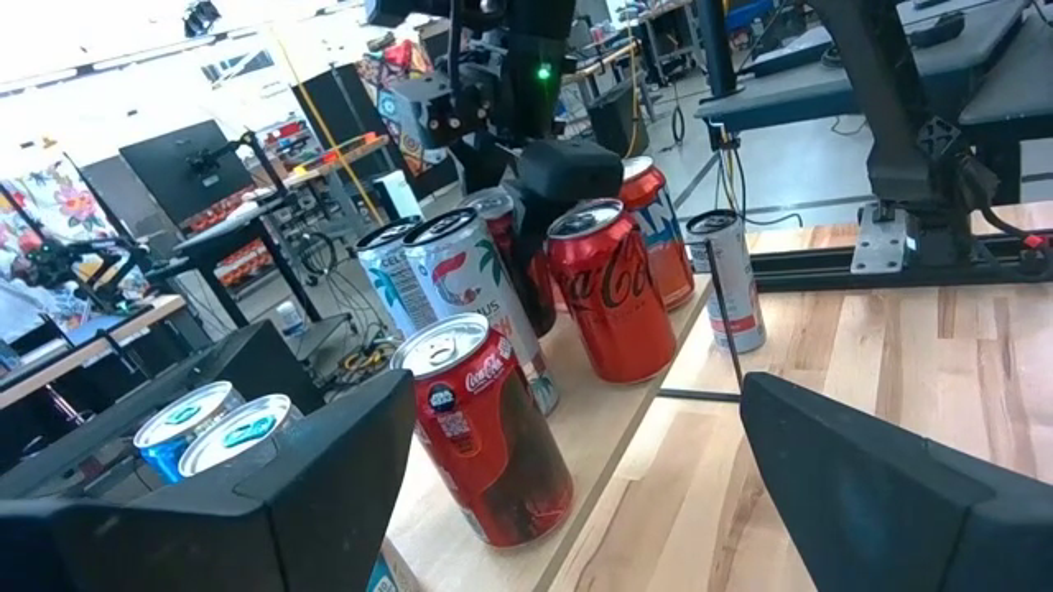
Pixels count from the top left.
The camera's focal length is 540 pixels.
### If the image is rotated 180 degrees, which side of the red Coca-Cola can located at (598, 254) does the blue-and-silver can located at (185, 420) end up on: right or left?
right

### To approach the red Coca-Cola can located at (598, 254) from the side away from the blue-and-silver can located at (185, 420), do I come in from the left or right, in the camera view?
right

